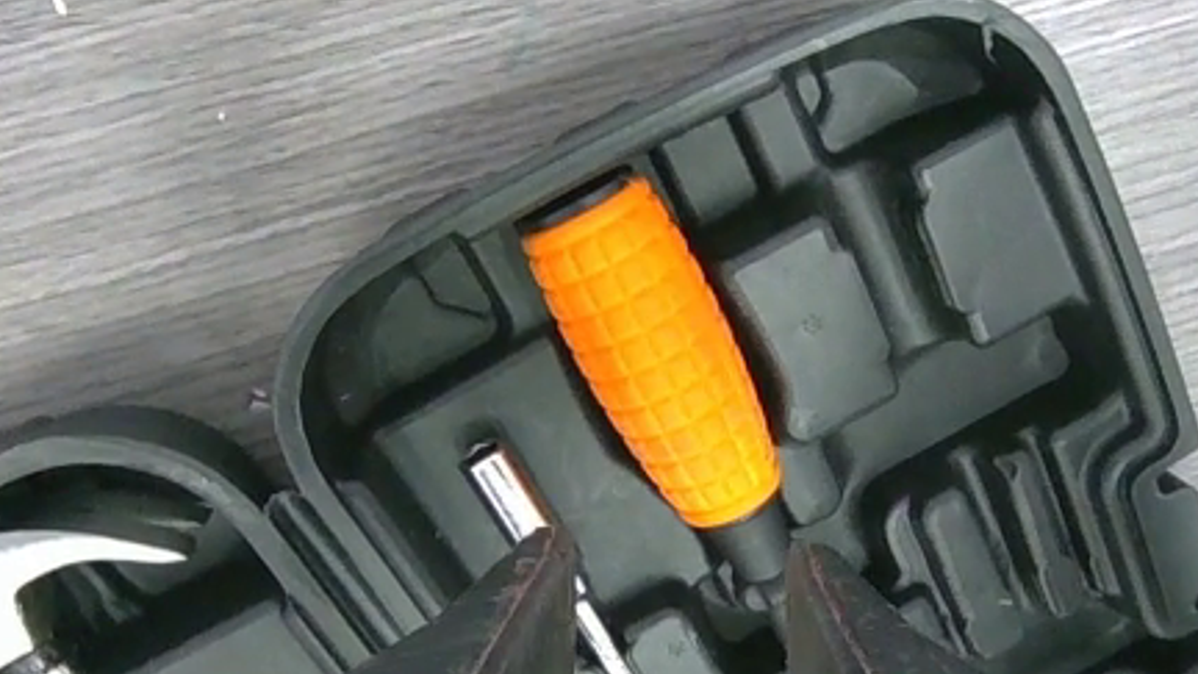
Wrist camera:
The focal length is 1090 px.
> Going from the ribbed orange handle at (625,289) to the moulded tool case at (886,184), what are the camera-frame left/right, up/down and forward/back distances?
right: 1.8 in; up: 0.8 in; forward: 0.7 in
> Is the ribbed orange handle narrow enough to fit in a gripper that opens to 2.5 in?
yes
